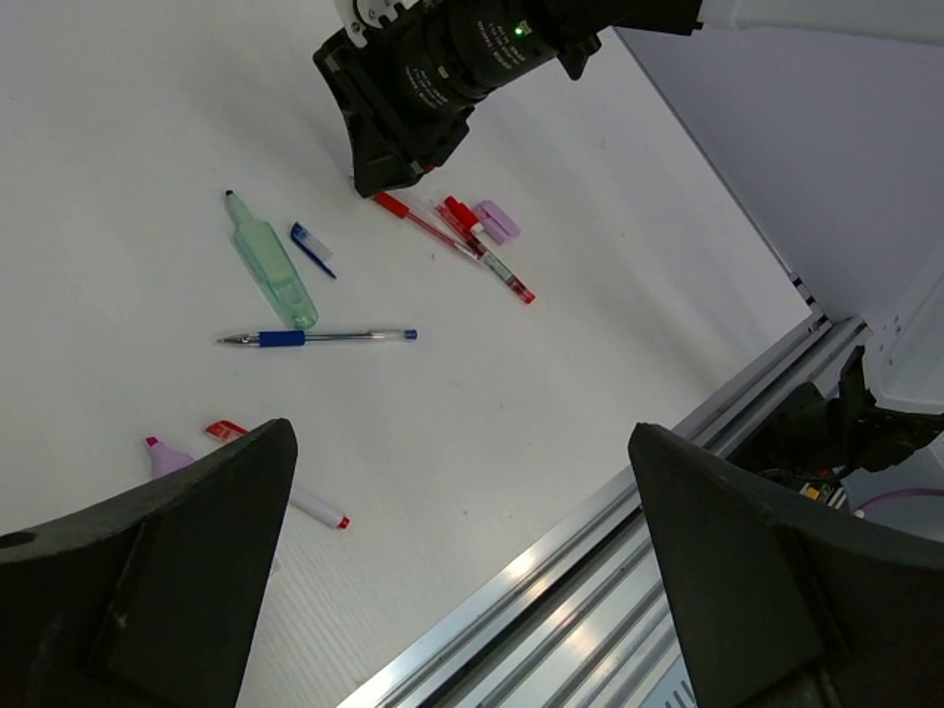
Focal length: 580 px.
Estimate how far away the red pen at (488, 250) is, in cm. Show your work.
Actual span ≈ 11.3 cm
Edges: (445, 201), (532, 300)
Apparent span = √((532 − 445)² + (300 − 201)²) = 132 px
Depth = focal length × actual span ÷ apparent span = 580 × 11.3 ÷ 132 = 49.7 cm
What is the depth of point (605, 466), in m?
0.472
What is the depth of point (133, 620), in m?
0.078
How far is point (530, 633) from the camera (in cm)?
38.6
